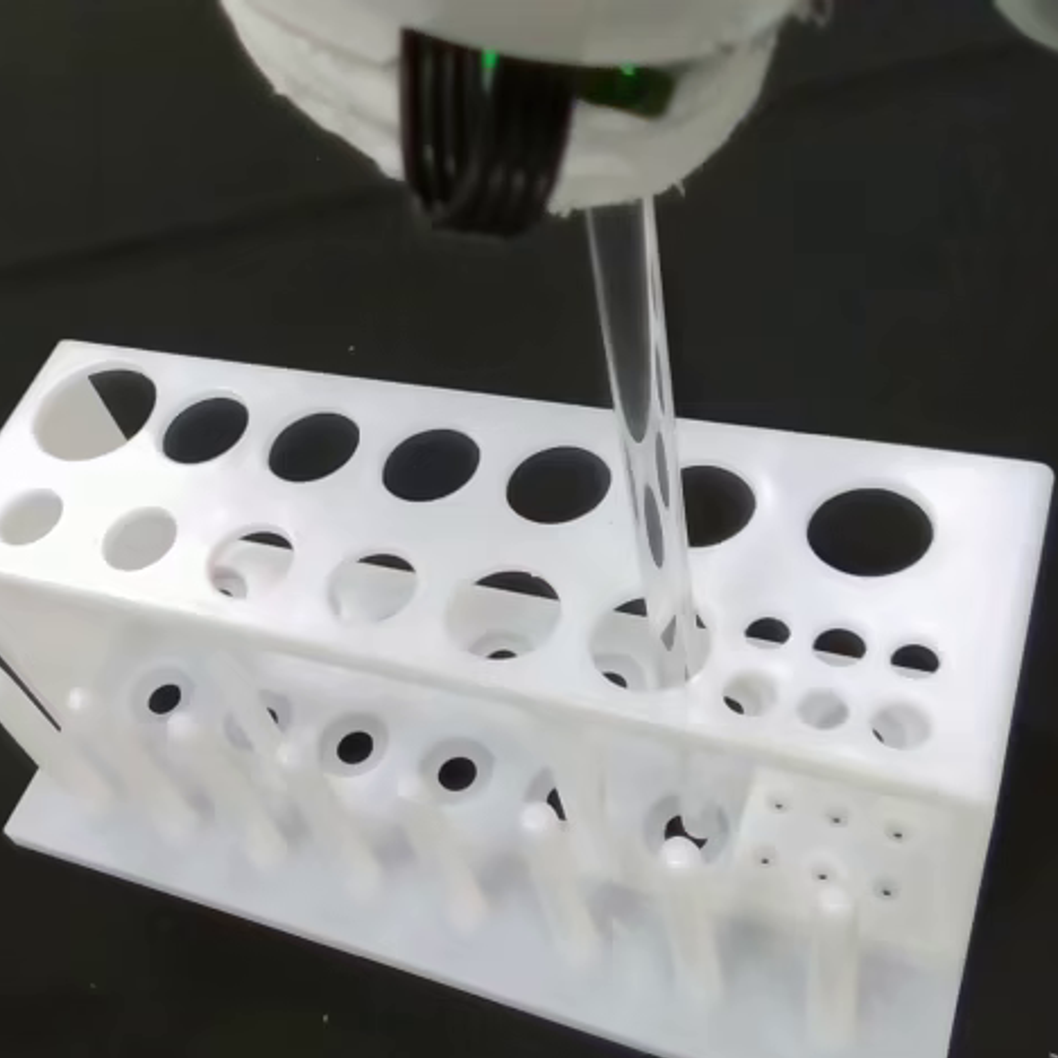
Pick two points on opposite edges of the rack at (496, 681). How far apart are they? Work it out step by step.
Actual size ≈ 13.3 cm
Edges: (426, 975), (500, 399)
Size in the image = √((500 - 426)² + (975 - 399)²) = 581 px
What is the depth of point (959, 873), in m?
0.249
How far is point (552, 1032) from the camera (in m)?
0.306
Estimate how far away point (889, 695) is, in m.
0.239
